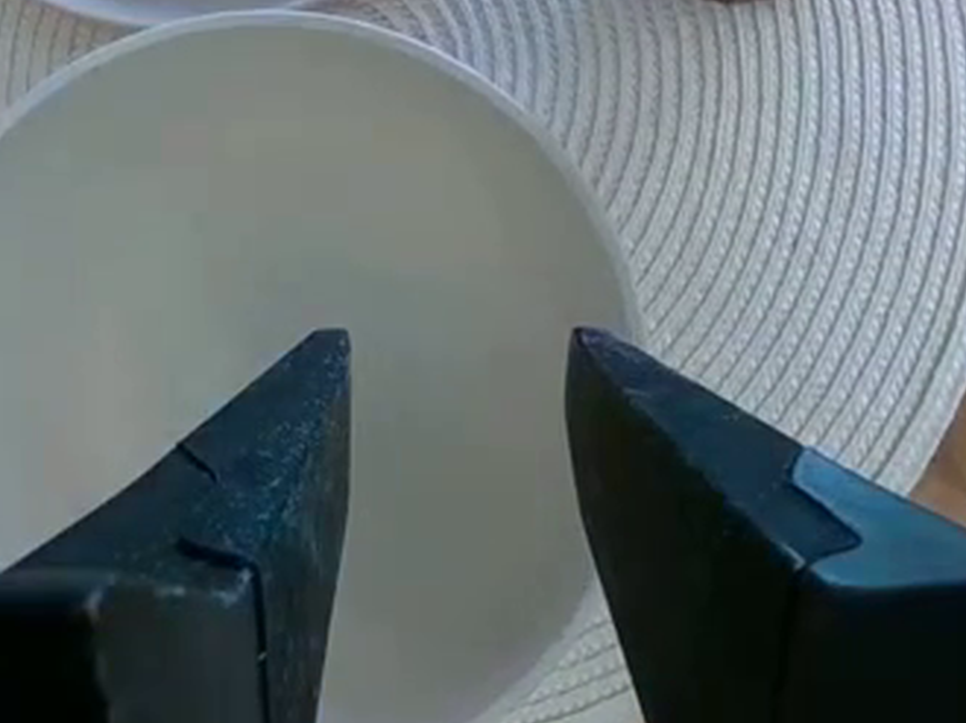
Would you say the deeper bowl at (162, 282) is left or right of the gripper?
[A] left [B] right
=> [A]
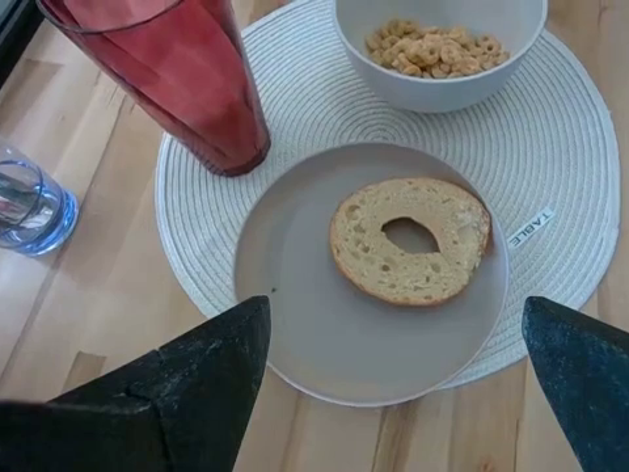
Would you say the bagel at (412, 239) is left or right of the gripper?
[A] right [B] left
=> [A]
